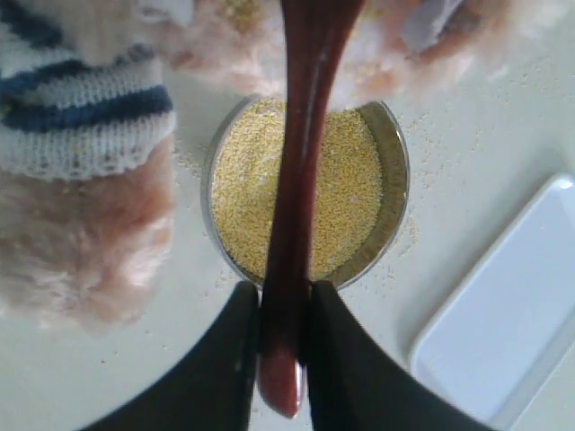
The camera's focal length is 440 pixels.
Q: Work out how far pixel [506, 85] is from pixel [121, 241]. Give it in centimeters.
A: approximately 40.3 cm
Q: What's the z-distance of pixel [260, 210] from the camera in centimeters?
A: approximately 28.5 cm
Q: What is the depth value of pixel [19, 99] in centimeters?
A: approximately 10.4 cm
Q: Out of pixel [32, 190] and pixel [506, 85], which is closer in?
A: pixel [32, 190]
